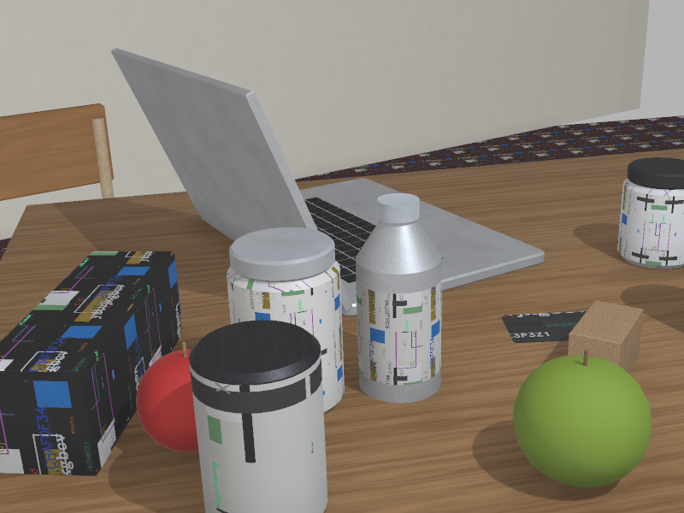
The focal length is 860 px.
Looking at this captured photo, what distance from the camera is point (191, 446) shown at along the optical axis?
55.9 cm

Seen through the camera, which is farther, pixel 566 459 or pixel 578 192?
pixel 578 192

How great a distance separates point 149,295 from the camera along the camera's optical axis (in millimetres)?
661

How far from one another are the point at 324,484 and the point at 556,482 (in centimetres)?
14.7

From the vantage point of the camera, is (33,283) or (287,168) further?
(33,283)

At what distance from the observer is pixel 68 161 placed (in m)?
1.993

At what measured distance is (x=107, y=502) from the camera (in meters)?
0.531

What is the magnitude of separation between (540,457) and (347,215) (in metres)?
0.538

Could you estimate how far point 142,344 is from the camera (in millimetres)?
645

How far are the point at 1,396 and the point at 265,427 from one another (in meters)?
0.193

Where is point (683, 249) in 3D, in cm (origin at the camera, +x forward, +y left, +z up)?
(84.4, -33.6, 0.7)

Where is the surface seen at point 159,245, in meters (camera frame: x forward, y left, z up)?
(0.969, 0.206, 0.012)

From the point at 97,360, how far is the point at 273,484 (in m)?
0.158

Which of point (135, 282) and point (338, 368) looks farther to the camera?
point (135, 282)

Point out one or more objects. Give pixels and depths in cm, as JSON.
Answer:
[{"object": "box", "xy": [609, 333], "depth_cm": 62.8}, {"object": "jar", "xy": [653, 214], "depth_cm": 83.4}, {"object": "card", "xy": [541, 326], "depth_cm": 74.2}, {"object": "can", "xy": [260, 419], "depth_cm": 45.7}]

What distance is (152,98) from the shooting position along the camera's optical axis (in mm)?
910

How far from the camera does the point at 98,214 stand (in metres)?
1.088

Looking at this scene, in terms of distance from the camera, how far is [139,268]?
690 millimetres
